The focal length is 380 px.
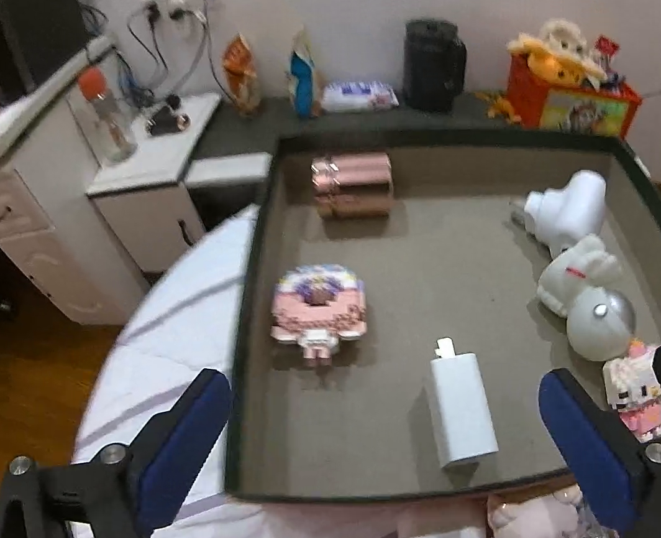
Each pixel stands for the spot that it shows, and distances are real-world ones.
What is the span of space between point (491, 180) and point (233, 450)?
0.855 ft

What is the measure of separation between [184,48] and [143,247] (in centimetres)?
58.2

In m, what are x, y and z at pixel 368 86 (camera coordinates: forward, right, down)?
(0.966, 0.094, -0.500)

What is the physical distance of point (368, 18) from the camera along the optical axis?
33.01 inches

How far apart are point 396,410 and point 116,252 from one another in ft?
3.446

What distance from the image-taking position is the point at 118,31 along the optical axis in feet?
2.779

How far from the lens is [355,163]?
253 millimetres

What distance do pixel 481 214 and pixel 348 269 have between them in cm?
11.0

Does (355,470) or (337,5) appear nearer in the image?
(355,470)

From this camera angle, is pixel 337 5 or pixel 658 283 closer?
pixel 658 283

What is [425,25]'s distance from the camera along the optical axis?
0.782m

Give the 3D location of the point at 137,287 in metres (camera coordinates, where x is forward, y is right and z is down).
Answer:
(1.112, -0.619, 0.060)

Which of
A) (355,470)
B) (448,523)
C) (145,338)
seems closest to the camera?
(448,523)

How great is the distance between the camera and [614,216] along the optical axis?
25.2 centimetres

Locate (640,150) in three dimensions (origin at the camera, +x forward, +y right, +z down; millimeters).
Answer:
(1031, 1140, -447)

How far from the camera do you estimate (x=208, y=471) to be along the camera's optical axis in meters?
0.187

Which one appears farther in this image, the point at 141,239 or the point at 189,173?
the point at 141,239

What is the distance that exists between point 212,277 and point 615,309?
0.851 ft

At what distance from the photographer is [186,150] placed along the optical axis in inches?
34.11

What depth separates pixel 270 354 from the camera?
21.2 cm

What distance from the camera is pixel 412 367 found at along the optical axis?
0.688 ft

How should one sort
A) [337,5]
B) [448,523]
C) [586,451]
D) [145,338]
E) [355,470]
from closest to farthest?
[586,451], [448,523], [355,470], [145,338], [337,5]

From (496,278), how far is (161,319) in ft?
0.763
